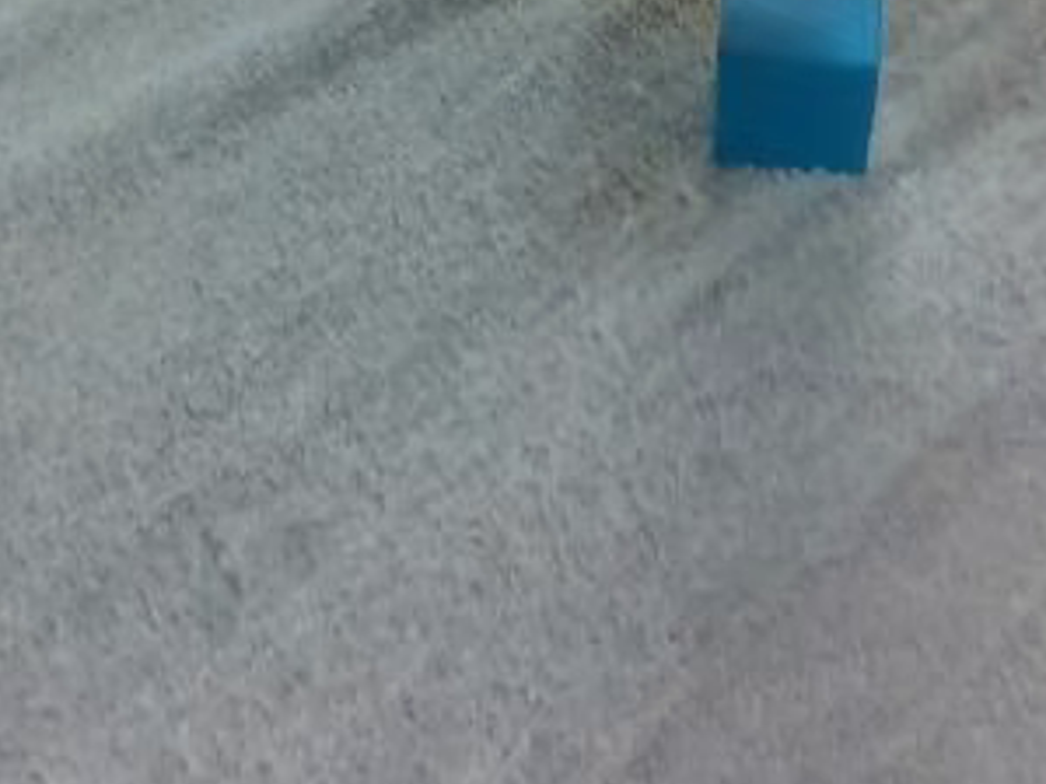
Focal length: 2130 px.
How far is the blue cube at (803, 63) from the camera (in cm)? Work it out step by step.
Real span: about 3.8 cm
Edges: (717, 58), (878, 68)
Span in the image = sqrt((878 - 717)^2 + (68 - 58)^2) = 161 px
Distance from the camera = focal length * real span / span in the image = 2130 * 3.8 / 161 = 50.3 cm
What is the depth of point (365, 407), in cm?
47.3
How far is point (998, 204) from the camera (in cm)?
51.0
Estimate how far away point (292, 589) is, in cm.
43.9
